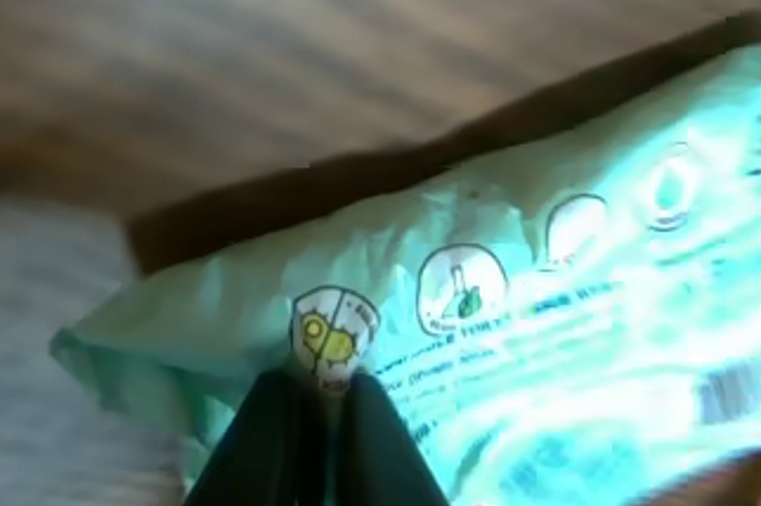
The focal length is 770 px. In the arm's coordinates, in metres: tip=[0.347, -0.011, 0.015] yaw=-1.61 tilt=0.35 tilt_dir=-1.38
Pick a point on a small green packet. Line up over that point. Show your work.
Small green packet: pixel (558, 292)
Going straight down, the gripper lands at: (250, 305)
Error right in the image: about 0.040 m
Error up in the image: about 0.007 m
Image right, in the arm's axes = (cos(yaw), sin(yaw)) = (cos(-1.61), sin(-1.61)) = (-0.039, -0.999)
Image up, in the arm's axes = (-sin(yaw), cos(yaw)) = (0.999, -0.039)
Move = error right * image right + error up * image up = 0.040 * (-0.039, -0.999) + 0.007 * (0.999, -0.039) = (0.005, -0.040) m
Target = tip + move = (0.347, -0.011) + (0.005, -0.040) = (0.352, -0.051) m
Distance to move = sqrt(0.005^2 + (-0.040)^2) = 0.040 m
Already lined up (within 0.02 m)? 0.040 >= 0.02, so no
